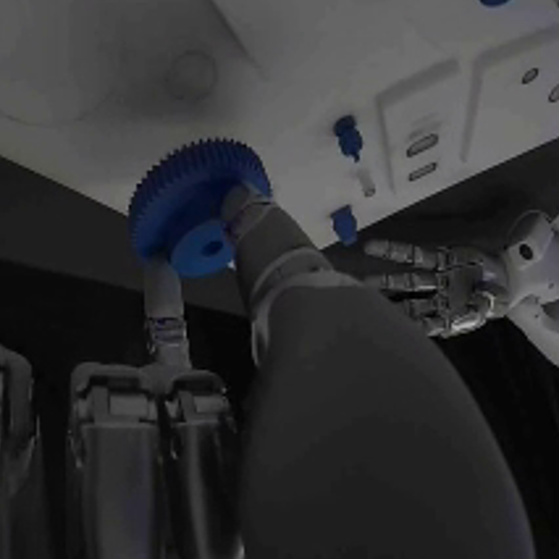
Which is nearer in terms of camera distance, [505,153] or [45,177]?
[45,177]

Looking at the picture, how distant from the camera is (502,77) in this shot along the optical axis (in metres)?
0.190

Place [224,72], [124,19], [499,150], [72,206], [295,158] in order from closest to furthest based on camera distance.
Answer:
[124,19] < [224,72] < [72,206] < [295,158] < [499,150]

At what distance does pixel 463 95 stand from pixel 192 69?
17.5 centimetres

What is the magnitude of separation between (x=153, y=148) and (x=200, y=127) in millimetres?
26

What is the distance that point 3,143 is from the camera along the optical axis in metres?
0.128

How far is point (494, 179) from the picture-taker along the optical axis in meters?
0.359

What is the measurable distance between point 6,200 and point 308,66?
0.171 m

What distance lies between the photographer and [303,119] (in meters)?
0.195

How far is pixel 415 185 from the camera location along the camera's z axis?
0.980 feet

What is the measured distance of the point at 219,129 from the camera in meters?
0.181

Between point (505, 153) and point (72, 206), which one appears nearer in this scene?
point (72, 206)

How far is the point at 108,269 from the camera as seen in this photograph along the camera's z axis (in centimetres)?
27.0

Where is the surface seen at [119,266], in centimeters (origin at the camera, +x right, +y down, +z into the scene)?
(-13.3, -1.1, 27.4)

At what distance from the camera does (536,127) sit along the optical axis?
0.853 feet

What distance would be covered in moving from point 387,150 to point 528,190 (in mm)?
321

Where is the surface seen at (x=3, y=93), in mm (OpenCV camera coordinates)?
(-109, -64, 109)

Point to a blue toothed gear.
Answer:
(190, 198)
